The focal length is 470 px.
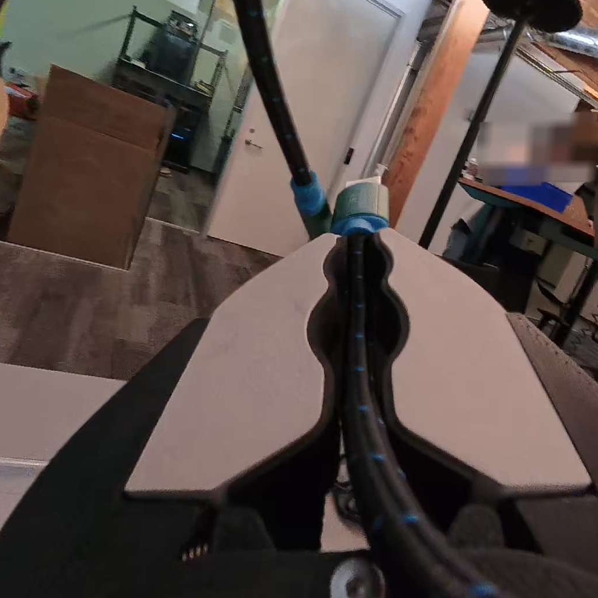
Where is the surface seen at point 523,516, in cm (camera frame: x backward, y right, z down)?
(-5.9, 3.0, 2.8)

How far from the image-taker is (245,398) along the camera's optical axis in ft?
0.266

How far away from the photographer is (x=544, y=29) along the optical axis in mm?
1679

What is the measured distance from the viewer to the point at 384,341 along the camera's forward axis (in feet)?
0.336

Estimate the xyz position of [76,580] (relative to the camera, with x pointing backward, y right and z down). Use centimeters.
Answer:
(-6.1, -2.5, 3.2)

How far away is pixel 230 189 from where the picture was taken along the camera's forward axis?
4.106 meters

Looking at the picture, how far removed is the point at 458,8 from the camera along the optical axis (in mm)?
2600

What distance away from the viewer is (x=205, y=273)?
3358 millimetres

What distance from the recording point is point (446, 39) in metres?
2.661

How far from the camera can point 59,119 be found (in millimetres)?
2476

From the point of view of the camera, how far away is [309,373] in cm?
8.4
